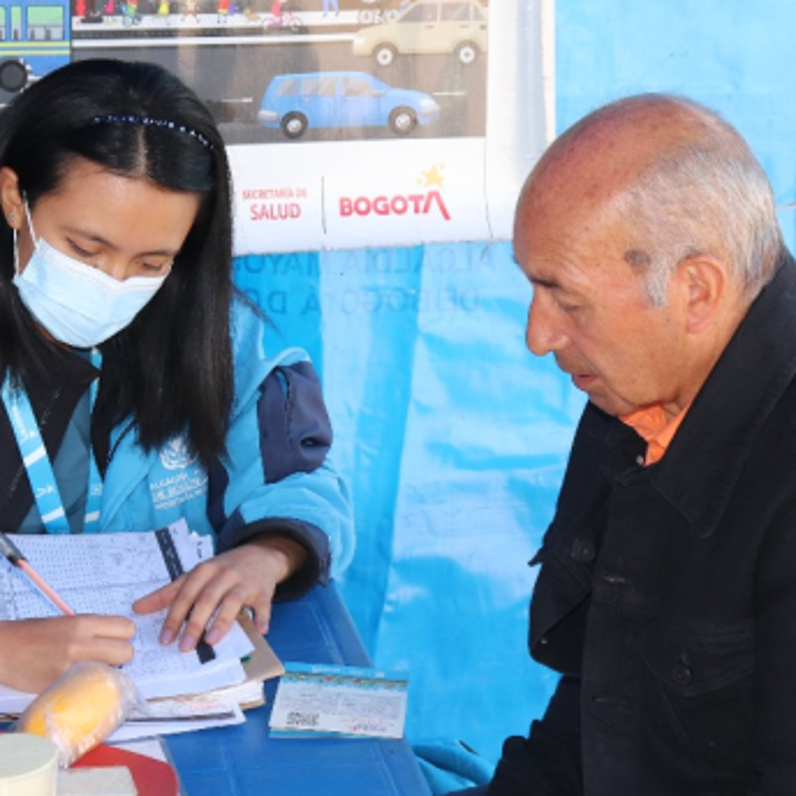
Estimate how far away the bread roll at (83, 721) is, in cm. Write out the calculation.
Edge pixels: (49, 740), (120, 670)
Real size ≈ 9.8 cm
Size in the image = √((120 - 49)² + (740 - 670)²) = 100 px
Focal length ≈ 1430 px
Distance = focal length · real size / size in the image = 1430 · 9.8 / 100 = 140.1 cm
